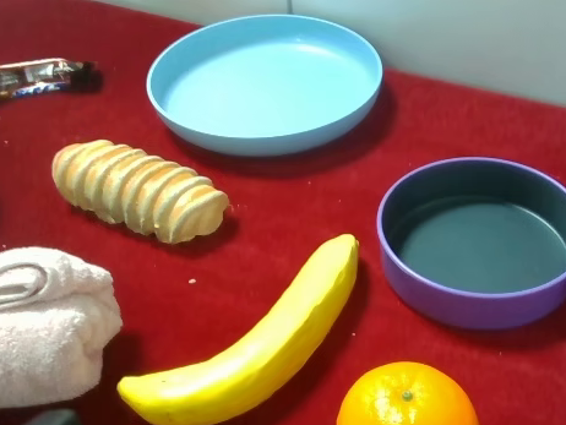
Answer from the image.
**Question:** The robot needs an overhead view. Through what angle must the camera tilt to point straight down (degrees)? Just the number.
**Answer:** 49

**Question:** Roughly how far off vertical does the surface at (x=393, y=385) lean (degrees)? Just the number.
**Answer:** 77

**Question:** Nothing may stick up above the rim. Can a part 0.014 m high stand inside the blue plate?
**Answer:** Yes.

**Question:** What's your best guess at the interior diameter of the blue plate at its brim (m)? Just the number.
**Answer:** 0.202

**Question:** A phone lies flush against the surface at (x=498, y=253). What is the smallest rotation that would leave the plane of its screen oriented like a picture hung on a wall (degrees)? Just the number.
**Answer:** 88

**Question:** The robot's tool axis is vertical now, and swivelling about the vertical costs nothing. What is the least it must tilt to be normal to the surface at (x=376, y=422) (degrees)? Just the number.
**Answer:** 27

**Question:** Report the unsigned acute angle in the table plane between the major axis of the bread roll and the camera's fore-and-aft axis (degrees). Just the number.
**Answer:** 54

